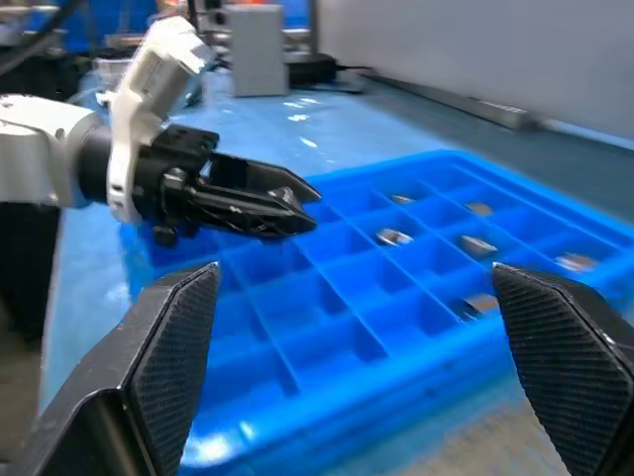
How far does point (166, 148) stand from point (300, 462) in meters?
0.190

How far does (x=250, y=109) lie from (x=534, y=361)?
809 mm

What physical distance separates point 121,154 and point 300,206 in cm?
11.2

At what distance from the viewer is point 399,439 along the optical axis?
0.692 feet

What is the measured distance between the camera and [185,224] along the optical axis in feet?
0.833

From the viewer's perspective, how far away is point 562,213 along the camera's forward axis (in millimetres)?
336

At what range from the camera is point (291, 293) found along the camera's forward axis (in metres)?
0.283

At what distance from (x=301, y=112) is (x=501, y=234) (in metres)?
0.564

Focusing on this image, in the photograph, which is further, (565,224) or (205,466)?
(565,224)

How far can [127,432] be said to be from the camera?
5.9cm

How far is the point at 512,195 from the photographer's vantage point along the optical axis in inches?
14.72

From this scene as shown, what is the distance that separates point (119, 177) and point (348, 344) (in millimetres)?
175

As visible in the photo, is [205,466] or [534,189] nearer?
[205,466]

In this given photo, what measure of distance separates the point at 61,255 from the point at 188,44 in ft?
0.878

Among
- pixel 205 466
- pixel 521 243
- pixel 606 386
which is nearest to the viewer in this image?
pixel 606 386

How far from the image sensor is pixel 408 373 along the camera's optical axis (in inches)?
7.44

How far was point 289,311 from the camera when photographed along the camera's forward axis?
28.0 centimetres

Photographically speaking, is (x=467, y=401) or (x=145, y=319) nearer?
(x=145, y=319)

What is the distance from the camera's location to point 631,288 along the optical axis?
26.8cm

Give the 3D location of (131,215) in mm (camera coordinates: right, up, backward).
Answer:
(-118, 14, -251)

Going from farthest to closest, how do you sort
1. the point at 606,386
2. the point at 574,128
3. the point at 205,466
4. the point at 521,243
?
the point at 574,128
the point at 521,243
the point at 205,466
the point at 606,386

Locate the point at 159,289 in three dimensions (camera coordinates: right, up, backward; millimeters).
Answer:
(-32, -10, -79)

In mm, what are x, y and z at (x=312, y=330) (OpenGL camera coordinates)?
(-3, -57, -246)
